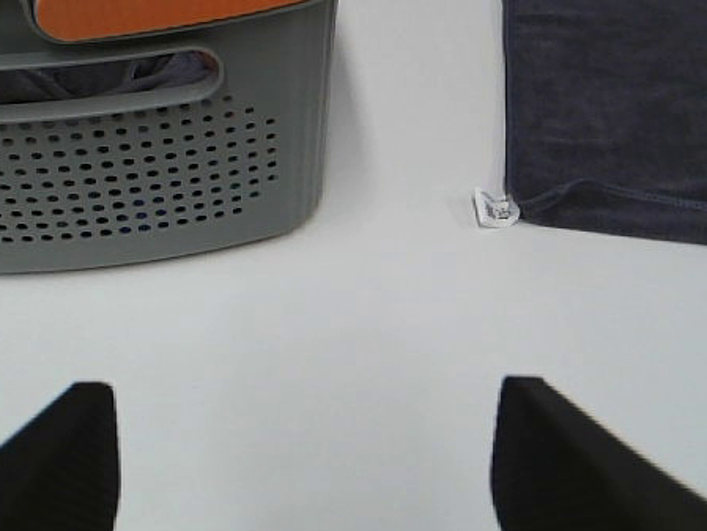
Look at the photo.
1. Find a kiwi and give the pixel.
I can't answer that: there isn't a kiwi in the photo.
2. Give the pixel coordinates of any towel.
(x=660, y=100)
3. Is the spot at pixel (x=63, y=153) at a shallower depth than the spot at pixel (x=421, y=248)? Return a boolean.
true
